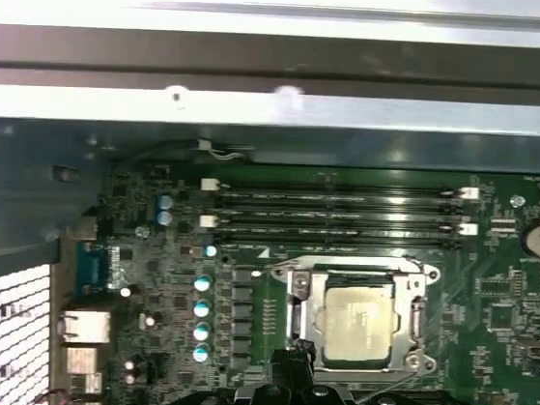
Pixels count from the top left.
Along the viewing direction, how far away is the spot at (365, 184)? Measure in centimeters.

23.3 centimeters from the camera.

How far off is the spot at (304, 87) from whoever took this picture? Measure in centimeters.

Depth: 8.1 centimeters.

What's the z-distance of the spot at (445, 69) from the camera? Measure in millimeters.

It's about 81 millimeters away.

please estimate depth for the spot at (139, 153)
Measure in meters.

About 0.170 meters from the camera.

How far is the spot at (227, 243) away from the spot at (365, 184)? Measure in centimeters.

Around 9.0 centimeters, point to point.

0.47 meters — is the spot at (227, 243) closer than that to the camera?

Yes.

